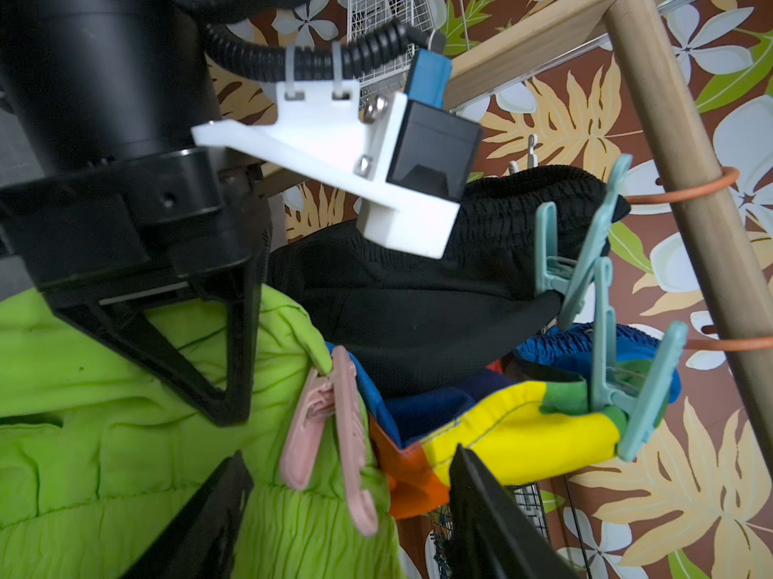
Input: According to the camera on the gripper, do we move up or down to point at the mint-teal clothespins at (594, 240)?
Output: Up.
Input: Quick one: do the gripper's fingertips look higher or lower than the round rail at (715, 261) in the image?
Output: Lower.
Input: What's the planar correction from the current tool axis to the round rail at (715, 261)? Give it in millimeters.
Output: 250mm to the right; 4mm up.
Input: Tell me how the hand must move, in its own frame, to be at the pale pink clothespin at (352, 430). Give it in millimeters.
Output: 1mm to the left; 3mm up; 12mm forward.
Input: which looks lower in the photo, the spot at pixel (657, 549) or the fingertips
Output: The spot at pixel (657, 549).
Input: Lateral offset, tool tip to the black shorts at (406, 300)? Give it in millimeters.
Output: 36mm to the right.
